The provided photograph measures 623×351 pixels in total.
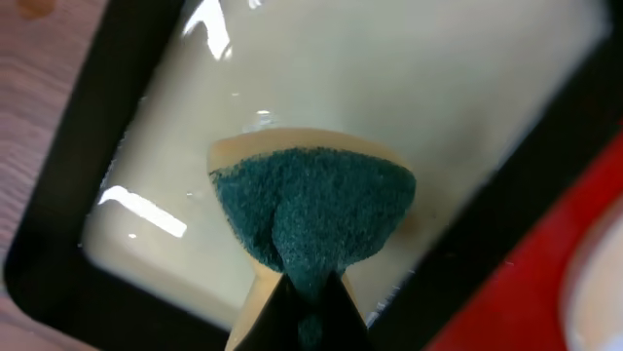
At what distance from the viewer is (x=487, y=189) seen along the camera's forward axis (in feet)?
0.53

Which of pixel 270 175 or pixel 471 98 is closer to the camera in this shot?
pixel 270 175

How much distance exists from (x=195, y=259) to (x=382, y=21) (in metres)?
0.16

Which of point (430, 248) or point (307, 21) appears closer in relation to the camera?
point (307, 21)

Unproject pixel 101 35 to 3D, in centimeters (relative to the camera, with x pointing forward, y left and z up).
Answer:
(11.3, 7.6, 5.1)

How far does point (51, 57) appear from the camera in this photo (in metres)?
0.15

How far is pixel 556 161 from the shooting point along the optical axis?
139 millimetres

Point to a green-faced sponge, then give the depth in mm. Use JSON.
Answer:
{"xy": [311, 209], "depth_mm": 84}

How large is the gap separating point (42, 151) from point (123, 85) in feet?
0.24

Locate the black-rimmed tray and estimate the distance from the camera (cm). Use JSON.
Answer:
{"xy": [58, 223], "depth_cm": 15.4}

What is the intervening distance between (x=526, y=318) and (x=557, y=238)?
55 millimetres

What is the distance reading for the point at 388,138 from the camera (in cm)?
16.2

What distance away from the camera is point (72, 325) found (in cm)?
15.2

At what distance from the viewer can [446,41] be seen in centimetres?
14.9

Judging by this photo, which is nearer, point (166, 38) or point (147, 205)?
point (166, 38)

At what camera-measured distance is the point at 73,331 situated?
5.91 inches

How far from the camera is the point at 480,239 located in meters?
0.15

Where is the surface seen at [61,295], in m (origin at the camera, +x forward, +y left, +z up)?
(0.157, 0.126, -0.060)

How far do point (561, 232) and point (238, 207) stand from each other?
0.19 metres
